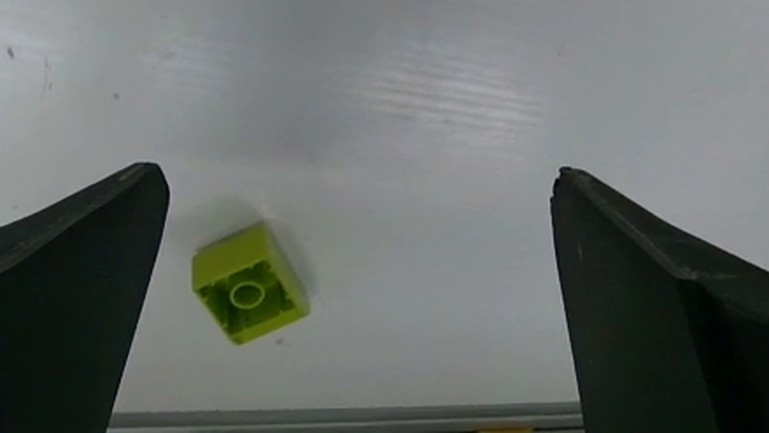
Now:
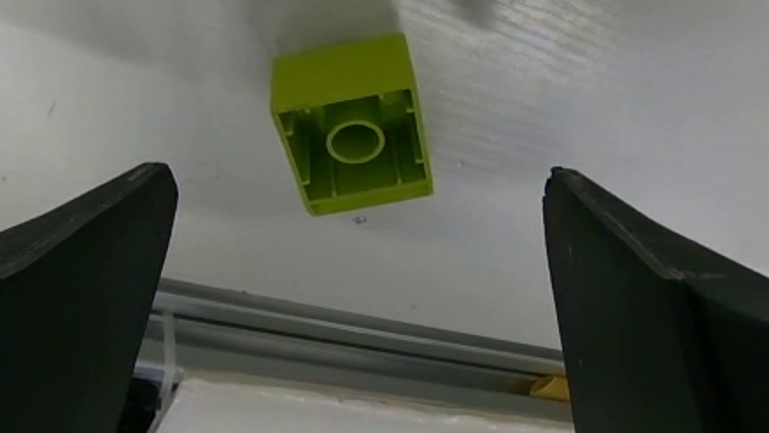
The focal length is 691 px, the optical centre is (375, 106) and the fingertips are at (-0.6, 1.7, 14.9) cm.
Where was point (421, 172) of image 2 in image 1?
[291, 304]
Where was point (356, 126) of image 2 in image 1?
[245, 285]
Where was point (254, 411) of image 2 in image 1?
out of view
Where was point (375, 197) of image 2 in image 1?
[271, 324]
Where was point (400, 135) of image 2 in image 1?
[275, 284]
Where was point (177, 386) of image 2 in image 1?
out of view
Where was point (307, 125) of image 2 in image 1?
[220, 289]
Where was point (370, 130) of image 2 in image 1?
[254, 286]
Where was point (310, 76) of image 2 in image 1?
[215, 260]
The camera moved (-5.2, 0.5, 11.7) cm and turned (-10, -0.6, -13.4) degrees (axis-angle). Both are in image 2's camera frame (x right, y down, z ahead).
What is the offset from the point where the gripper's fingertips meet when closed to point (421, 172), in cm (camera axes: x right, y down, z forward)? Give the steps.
Match in image 1: (291, 304)
Lens distortion: small
Without the rotation = (291, 304) rotated by (10, 0.6, 13.4) degrees = (272, 156)
Parallax in x = 272 - 421 = -149 px
Pixels from centre = 272 - 375 = -103 px
Depth = (focal length × move right - pixels from centre × move ahead) / parallax = (691 × (-5.2) - (-103) × 11.7) / (-149) = (-3593.2 - (-1205.1)) / (-149) = -2388.1 / (-149) = 16.0 cm
Right of the camera = (x - centre x) × depth / focal length = (421 - 375) × 16.0 / 691 = 1.1 cm
Down from the camera = (y - centre y) × depth / focal length = (172 - 106) × 16.0 / 691 = 1.5 cm
From the fingertips = (right, down, depth) - fingertips = (1.1, 1.5, 16.0) - (-0.6, 1.7, 14.9) = (1.7, -0.2, 1.1) cm
Between the fingers? maybe
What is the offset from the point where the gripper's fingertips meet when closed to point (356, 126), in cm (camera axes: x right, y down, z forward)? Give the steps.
Match in image 1: (245, 285)
Lens distortion: small
Without the rotation = (245, 285) rotated by (10, 0.6, 13.4) degrees = (233, 129)
Parallax in x = 233 - 356 = -123 px
Pixels from centre = 233 - 375 = -142 px
Depth = (focal length × move right - pixels from centre × move ahead) / parallax = (691 × (-5.2) - (-142) × 11.7) / (-123) = (-3593.2 - (-1661.4)) / (-123) = -1931.8 / (-123) = 15.7 cm
Right of the camera = (x - centre x) × depth / focal length = (356 - 375) × 15.7 / 691 = -0.4 cm
Down from the camera = (y - centre y) × depth / focal length = (126 - 106) × 15.7 / 691 = 0.5 cm
From the fingertips = (right, down, depth) - fingertips = (-0.4, 0.5, 15.7) - (-0.6, 1.7, 14.9) = (0.2, -1.2, 0.8) cm
Between the fingers? maybe
